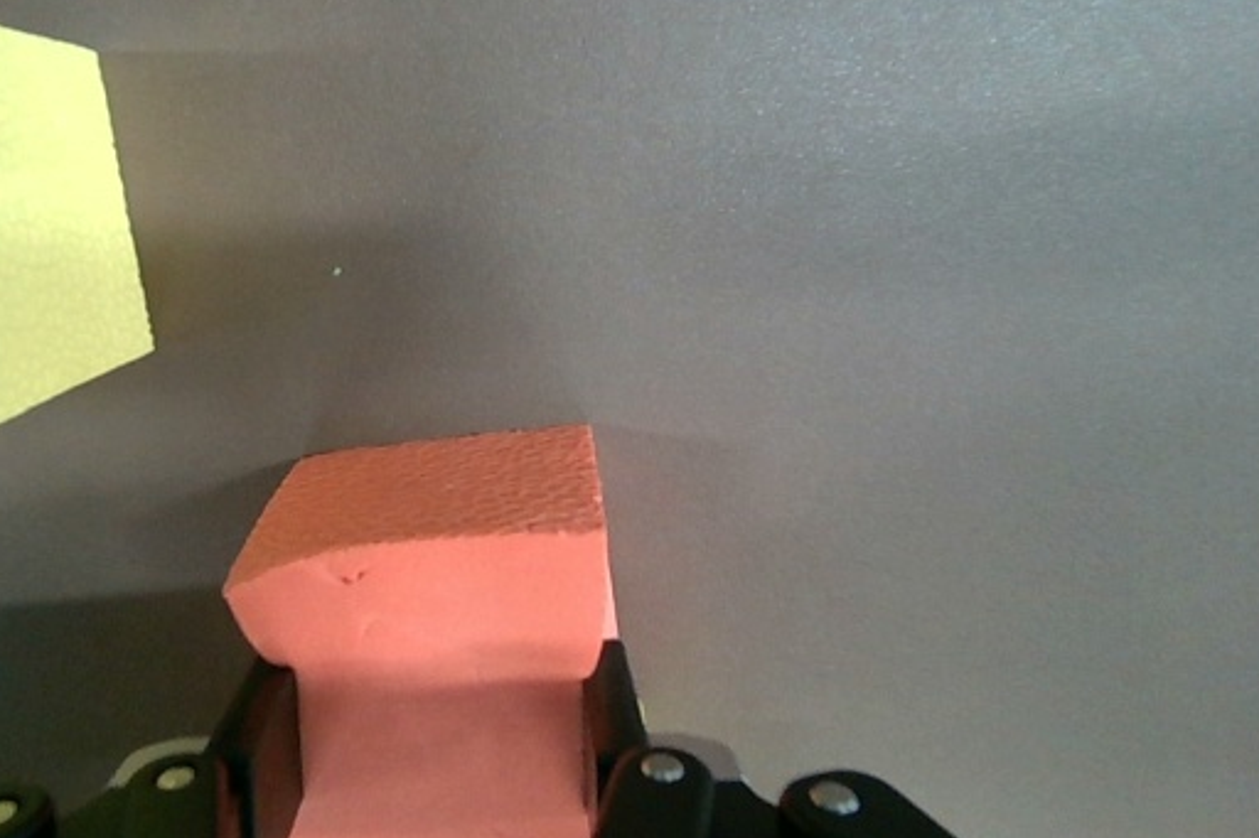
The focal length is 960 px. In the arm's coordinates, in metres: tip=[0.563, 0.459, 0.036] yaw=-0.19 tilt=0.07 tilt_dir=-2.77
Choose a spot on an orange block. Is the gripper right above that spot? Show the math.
Orange block: pixel (426, 595)
Going straight down, the gripper lands at: (442, 686)
Offset right in the picture ~ 0.001 m
Offset up in the picture ~ 0.028 m
Picture right, in the arm's axes = (cos(yaw), sin(yaw)) = (cos(-0.19), sin(-0.19)) = (0.982, -0.189)
Picture up, in the arm's axes = (-sin(yaw), cos(yaw)) = (0.189, 0.982)
Move = offset right * picture right + offset up * picture up = 0.001 * (0.982, -0.189) + 0.028 * (0.189, 0.982) = (0.006, 0.027) m
Goal = tip + move = (0.563, 0.459) + (0.006, 0.027) = (0.569, 0.486) m
Distance to move = sqrt(0.006**2 + 0.027**2) = 0.028 m
Lined up (within 0.02 m)? 0.028 >= 0.02, so no
